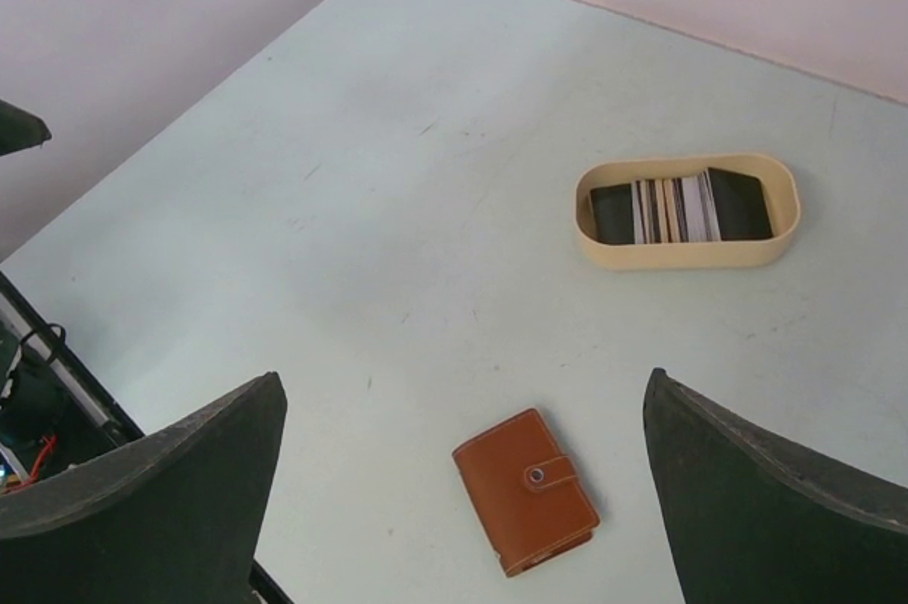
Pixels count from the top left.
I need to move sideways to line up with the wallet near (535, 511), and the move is 51 mm to the right.
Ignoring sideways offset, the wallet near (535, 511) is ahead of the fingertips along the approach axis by 101 mm.
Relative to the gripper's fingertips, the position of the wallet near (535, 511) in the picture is lower.
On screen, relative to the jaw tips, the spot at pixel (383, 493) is lower.
